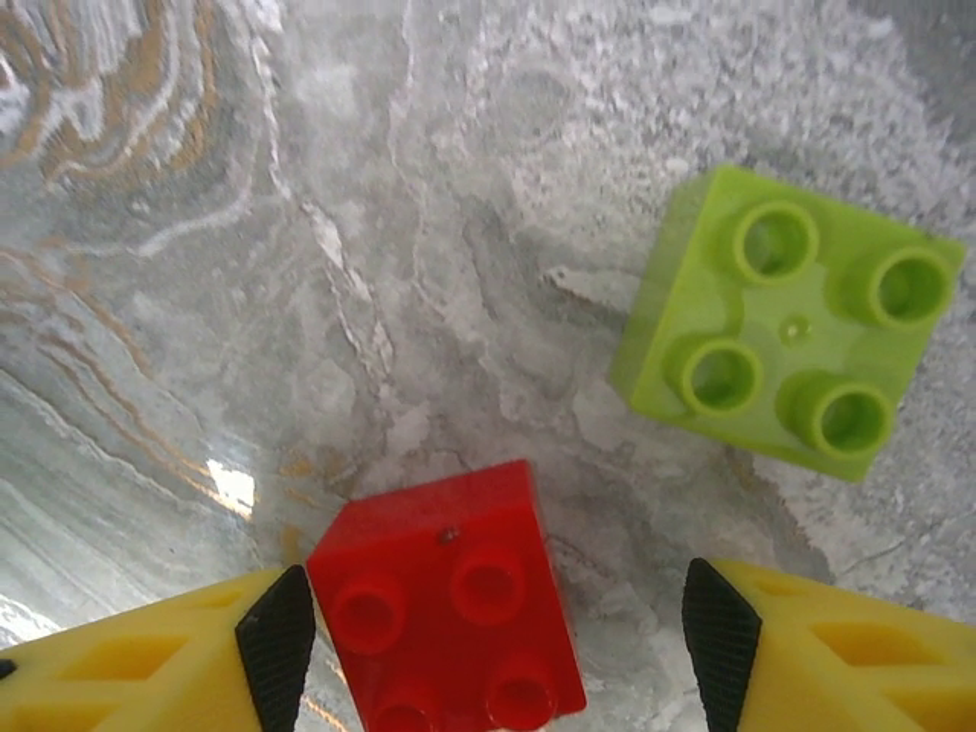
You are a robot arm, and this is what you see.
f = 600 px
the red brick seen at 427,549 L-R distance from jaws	left: 0.9 centimetres
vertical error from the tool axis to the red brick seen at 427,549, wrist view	up: 1.7 centimetres
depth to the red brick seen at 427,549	7.8 centimetres
